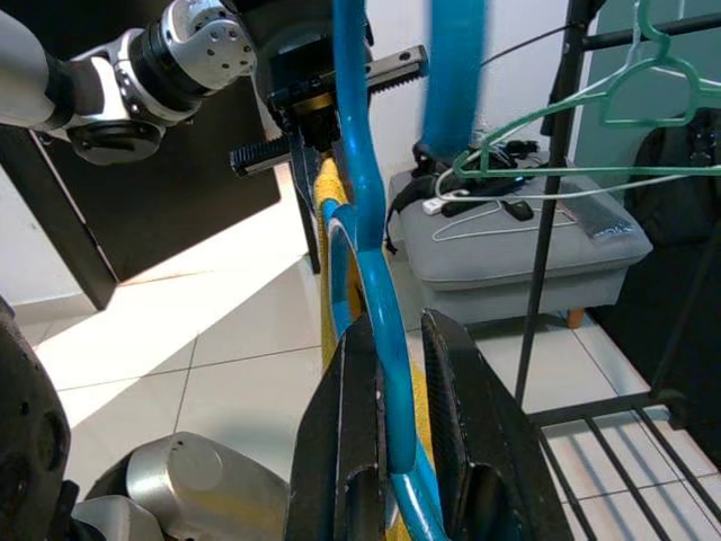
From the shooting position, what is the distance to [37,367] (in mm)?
242

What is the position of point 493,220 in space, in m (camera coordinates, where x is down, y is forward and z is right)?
(-0.105, 1.064, 0.310)

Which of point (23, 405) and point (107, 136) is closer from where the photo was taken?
point (23, 405)

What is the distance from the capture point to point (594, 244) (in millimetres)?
969

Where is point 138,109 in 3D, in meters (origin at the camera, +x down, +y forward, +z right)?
(-0.115, 0.337, -0.164)

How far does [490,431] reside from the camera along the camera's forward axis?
0.070 meters

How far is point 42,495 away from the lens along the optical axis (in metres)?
0.226

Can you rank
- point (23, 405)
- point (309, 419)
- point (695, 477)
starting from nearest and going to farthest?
point (309, 419)
point (23, 405)
point (695, 477)

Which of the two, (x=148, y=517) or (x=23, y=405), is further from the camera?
(x=148, y=517)

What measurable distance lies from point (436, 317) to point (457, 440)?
0.033m

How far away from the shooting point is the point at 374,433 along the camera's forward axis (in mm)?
68

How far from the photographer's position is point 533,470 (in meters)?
0.066

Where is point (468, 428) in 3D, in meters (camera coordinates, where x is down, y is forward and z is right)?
(0.025, 0.070, 0.016)

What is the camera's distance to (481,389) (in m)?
0.077

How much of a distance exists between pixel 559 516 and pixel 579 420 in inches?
42.41

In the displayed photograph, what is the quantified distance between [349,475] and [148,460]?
15.11 inches

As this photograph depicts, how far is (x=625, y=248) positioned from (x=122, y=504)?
979 mm

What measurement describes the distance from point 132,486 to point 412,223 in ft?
2.805

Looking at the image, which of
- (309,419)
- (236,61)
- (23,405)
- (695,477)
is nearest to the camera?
(309,419)

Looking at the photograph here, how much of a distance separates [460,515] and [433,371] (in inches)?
0.99

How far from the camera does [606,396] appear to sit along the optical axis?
3.428ft

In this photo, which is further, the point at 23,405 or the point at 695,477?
the point at 695,477

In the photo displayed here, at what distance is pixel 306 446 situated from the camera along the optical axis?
0.069 metres
